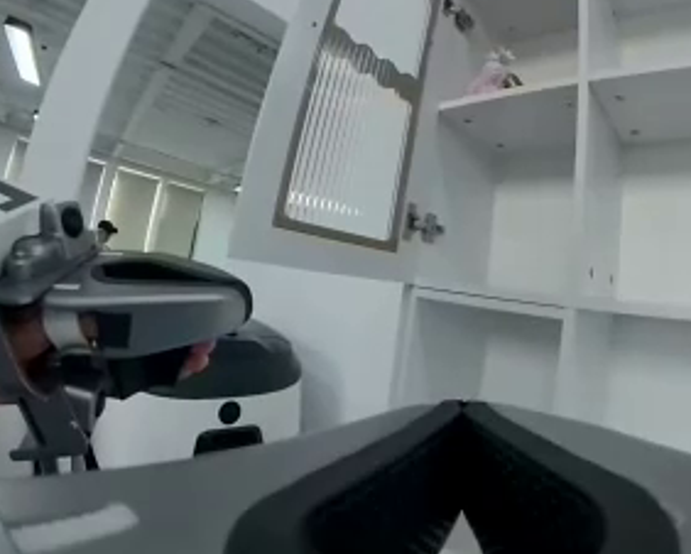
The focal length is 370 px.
Which is nearer to the camera, would you say: pixel [197, 327] or pixel [510, 278]?

pixel [197, 327]

How far does the camera sit from the door near [351, 87], in inches?

about 19.7 inches

Compute the norm of the vector from pixel [510, 278] to the door near [351, 87]. Report lengths in inches.

about 18.7 inches

depth from camera for pixel [545, 398]
Report lengths in inches.

about 24.7 inches

